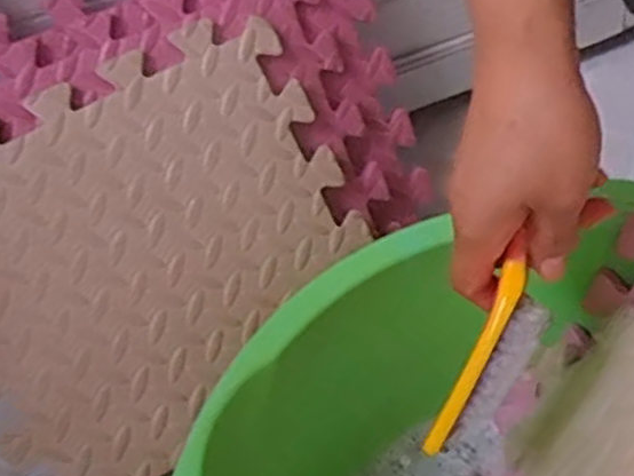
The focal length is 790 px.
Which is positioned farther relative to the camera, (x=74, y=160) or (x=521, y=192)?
(x=74, y=160)

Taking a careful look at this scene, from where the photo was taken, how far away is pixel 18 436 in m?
0.561

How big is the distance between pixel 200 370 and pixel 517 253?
0.304 meters

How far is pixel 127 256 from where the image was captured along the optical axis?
22.52 inches

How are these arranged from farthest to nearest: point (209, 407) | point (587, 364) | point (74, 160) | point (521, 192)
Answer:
point (74, 160)
point (587, 364)
point (209, 407)
point (521, 192)

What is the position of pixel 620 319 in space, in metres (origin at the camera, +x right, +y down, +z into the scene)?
(0.164, 0.044, 0.421)

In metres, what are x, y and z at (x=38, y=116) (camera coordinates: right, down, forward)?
(-0.194, -0.085, 0.558)

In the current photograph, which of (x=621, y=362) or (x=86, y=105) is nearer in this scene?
(x=621, y=362)

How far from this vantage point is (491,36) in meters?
0.304

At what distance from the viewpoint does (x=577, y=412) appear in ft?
1.360

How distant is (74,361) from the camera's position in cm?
56.9

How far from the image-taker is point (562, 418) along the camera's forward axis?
0.429 metres

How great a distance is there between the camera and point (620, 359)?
0.400m

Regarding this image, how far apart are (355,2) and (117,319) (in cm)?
30.3

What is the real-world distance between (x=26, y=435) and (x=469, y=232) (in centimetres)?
37.4

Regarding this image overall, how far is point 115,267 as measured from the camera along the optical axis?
57.2 centimetres

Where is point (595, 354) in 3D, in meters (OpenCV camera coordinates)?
(0.152, 0.063, 0.427)

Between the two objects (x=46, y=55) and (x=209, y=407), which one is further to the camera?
(x=46, y=55)

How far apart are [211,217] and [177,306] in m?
0.068

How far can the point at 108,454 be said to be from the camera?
0.574 metres

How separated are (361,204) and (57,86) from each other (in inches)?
9.55

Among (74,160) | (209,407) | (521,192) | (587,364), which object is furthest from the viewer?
(74,160)

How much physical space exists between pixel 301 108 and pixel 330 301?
218 millimetres
